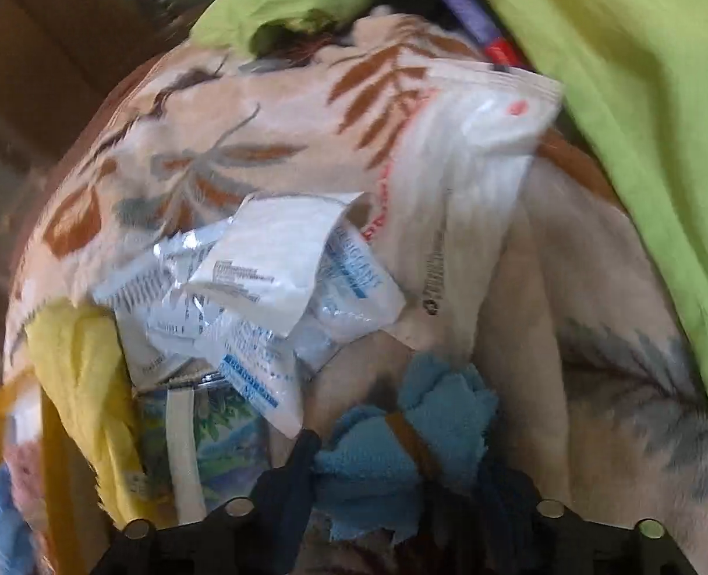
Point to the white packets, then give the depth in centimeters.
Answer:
(257, 293), 12.7 centimeters

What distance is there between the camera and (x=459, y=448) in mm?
92

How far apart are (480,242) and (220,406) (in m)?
0.128

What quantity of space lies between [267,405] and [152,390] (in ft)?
0.223

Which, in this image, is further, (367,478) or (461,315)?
(461,315)

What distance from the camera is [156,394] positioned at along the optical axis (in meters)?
0.150

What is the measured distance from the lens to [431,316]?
0.396 ft

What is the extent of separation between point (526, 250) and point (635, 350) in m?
0.062

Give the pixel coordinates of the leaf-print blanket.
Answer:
[601, 304]

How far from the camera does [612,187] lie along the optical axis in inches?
4.82

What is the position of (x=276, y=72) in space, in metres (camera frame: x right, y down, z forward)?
(-0.060, -0.159, 0.224)

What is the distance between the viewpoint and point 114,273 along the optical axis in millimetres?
191

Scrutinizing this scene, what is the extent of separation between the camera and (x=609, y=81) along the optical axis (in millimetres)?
104

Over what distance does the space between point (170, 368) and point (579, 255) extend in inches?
7.76

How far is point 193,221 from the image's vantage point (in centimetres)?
20.3

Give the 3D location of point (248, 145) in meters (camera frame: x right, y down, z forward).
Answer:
(-0.072, -0.097, 0.222)

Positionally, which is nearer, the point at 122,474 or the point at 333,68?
the point at 122,474

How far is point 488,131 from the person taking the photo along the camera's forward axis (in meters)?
0.127

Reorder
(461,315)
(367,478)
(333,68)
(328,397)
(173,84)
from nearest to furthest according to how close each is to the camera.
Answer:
(367,478) → (461,315) → (328,397) → (333,68) → (173,84)
